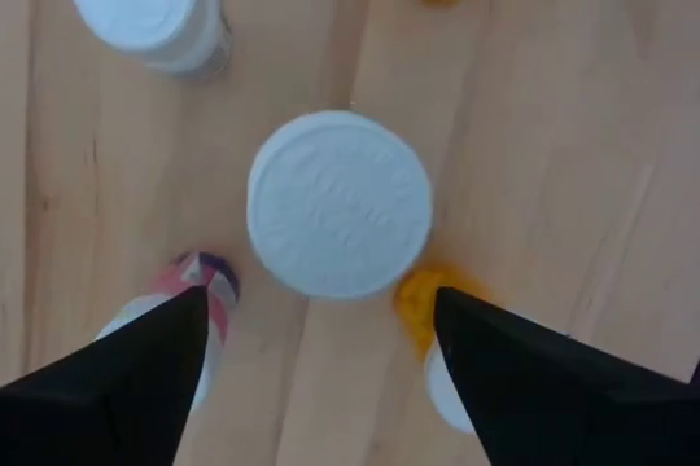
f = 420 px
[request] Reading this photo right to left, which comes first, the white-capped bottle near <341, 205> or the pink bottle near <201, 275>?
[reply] the white-capped bottle
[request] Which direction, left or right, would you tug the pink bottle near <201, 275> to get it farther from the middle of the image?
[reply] left
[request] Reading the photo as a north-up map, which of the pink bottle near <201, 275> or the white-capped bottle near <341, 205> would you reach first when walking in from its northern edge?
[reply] the white-capped bottle
